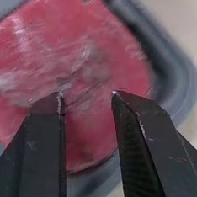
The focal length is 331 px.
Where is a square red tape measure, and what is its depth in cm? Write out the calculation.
Pixel: (43, 54)
Edges: (6, 16), (114, 148)
Span in pixels = sqrt((114 - 6)**2 + (148 - 16)**2) = 171 px
Real span ~ 5.5 cm
Distance from the camera = focal length * real span / span in pixels = 331 * 5.5 / 171 = 10.6 cm
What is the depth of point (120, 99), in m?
0.093
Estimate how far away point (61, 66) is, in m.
0.104
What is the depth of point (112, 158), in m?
0.108
